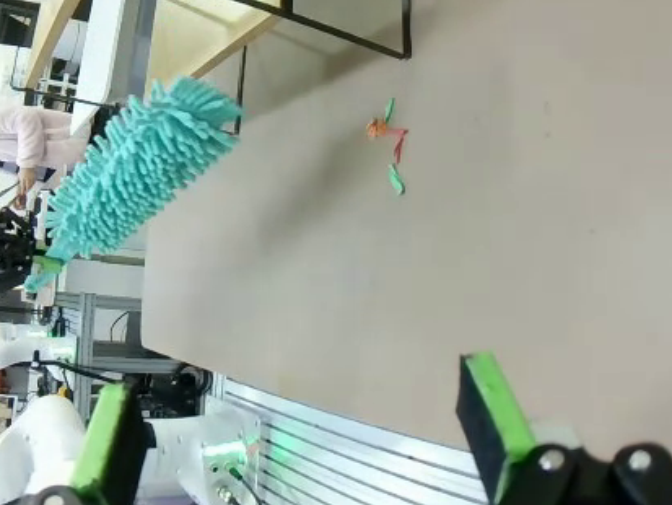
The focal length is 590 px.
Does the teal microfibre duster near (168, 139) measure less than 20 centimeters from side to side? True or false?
True

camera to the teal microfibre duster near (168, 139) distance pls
Roughly 0.559 meters

